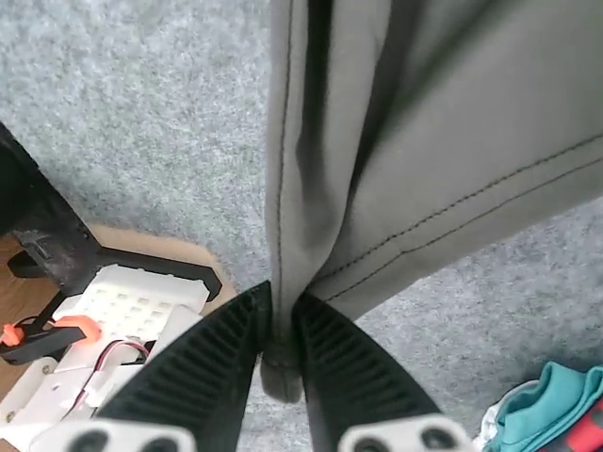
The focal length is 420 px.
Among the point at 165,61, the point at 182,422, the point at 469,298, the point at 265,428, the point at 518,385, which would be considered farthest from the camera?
the point at 265,428

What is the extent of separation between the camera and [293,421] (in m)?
0.285

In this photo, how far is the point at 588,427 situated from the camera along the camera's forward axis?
7.82 inches

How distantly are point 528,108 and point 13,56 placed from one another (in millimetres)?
194

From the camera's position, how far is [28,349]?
0.221 meters

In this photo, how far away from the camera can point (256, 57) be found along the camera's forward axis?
0.526 feet

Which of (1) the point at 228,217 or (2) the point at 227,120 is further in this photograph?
(1) the point at 228,217

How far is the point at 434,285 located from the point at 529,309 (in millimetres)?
49

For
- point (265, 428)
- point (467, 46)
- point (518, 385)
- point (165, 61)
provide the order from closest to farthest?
point (467, 46)
point (165, 61)
point (518, 385)
point (265, 428)

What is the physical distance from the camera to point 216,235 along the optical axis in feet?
0.683

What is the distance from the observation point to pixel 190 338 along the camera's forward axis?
102 mm

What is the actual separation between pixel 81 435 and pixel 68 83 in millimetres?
151

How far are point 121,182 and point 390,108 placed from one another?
0.127m

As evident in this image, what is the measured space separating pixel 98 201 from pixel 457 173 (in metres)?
0.163

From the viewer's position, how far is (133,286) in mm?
214

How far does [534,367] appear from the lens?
23.5 centimetres

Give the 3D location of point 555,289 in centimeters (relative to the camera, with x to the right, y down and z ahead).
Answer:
(11.7, 3.0, 20.5)

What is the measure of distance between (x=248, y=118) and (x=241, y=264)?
77 millimetres

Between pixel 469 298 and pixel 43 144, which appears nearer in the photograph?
pixel 43 144

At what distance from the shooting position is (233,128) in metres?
0.177

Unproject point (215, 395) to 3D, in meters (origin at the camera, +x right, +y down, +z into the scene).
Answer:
(-0.020, 0.035, 0.088)

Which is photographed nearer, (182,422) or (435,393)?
(182,422)

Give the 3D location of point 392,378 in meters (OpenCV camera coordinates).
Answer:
(0.018, 0.033, 0.092)
